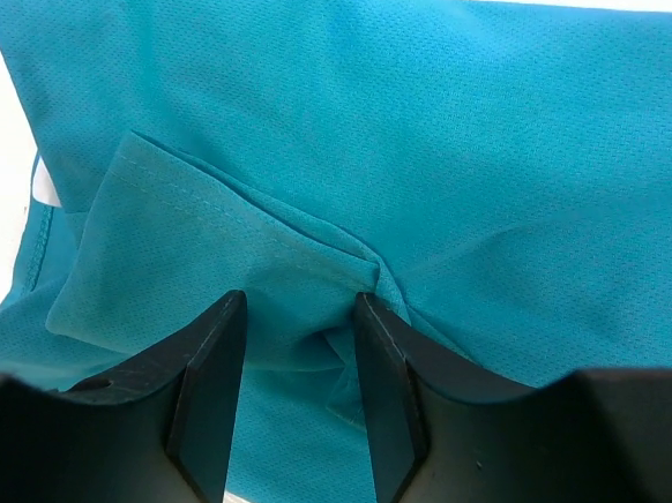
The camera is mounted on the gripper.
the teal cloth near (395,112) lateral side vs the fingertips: Right.
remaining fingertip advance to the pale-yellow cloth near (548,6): Not in the image.
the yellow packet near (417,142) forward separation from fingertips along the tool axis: No yellow packet in this image.
